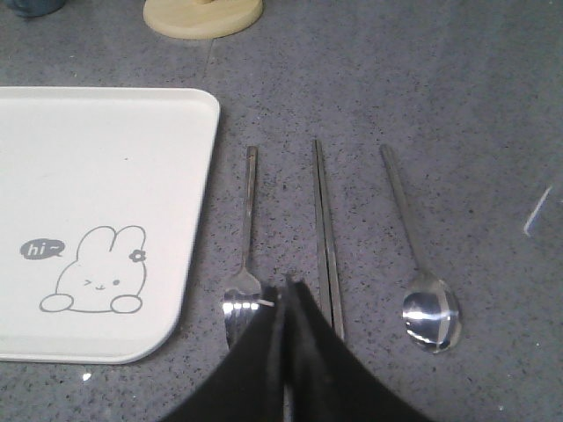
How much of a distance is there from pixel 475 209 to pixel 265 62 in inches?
10.57

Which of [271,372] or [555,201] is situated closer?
[271,372]

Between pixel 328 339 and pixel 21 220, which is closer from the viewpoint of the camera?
pixel 328 339

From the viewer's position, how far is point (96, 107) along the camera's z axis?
0.427 metres

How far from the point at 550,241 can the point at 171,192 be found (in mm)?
286

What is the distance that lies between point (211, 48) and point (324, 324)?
46.0 centimetres

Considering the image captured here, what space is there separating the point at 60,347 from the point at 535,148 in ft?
1.294

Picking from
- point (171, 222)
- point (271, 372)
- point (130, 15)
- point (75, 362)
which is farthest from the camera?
point (130, 15)

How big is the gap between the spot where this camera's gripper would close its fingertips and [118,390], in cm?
18.6

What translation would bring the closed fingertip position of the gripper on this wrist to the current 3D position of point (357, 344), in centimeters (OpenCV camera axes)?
(4.6, 5.6, 15.1)

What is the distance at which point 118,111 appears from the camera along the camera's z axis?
0.422 meters

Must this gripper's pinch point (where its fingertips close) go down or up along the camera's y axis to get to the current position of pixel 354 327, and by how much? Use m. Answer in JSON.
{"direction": "down", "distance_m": 0.048}

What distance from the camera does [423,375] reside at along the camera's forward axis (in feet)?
0.838

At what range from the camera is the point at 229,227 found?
32.9 cm

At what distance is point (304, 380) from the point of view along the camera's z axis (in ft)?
0.244

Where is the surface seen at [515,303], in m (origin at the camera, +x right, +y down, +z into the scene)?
(0.153, 0.067, 0.283)

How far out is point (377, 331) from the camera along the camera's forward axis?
27.3cm

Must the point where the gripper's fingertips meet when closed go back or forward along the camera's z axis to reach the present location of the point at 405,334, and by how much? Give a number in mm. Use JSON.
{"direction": "forward", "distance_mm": 155}

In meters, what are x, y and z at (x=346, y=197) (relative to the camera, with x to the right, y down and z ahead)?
(0.054, -0.003, 0.345)

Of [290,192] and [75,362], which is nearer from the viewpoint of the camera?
[75,362]

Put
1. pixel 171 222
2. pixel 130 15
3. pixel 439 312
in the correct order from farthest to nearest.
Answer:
pixel 130 15
pixel 171 222
pixel 439 312

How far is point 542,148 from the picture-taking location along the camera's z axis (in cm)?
37.5

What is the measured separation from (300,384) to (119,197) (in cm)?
30.5

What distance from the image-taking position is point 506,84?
435 mm

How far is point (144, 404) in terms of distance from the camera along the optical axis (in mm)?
249

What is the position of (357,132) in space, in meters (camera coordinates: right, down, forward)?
(0.072, -0.063, 0.396)
